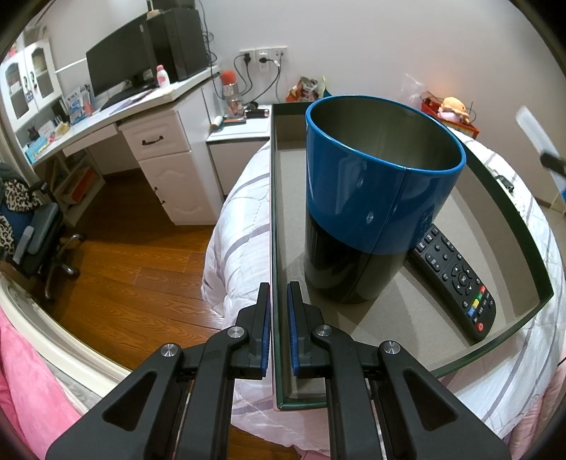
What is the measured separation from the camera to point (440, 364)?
3.90 inches

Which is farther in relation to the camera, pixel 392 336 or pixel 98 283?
pixel 98 283

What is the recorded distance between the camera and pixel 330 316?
0.135 m

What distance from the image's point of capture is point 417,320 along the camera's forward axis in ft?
0.405

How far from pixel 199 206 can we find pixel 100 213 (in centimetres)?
107.9

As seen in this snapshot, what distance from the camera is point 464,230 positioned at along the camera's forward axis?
16.5 centimetres

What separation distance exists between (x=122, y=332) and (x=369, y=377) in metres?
1.139

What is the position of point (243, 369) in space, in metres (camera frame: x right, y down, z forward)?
(-0.011, 0.047, 0.064)

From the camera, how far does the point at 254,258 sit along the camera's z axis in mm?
167

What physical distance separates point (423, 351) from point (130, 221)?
1555mm

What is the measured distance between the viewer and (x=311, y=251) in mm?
122

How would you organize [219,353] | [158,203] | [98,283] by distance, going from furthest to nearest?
[158,203] > [98,283] > [219,353]

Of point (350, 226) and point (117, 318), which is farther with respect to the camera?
point (117, 318)

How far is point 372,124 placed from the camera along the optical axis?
98 mm

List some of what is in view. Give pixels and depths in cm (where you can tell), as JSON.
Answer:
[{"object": "white desk", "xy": [141, 117], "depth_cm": 62.9}, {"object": "office chair", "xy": [32, 230]}, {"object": "black remote", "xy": [456, 276], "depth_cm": 12.3}, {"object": "dark green tray", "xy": [275, 211]}, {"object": "tall can", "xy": [368, 198], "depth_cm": 6.8}]

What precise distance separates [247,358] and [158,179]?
3.366 ft

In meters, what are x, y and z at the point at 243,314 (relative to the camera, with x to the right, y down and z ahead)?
(-0.014, 0.036, 0.091)

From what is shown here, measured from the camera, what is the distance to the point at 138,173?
5.157ft
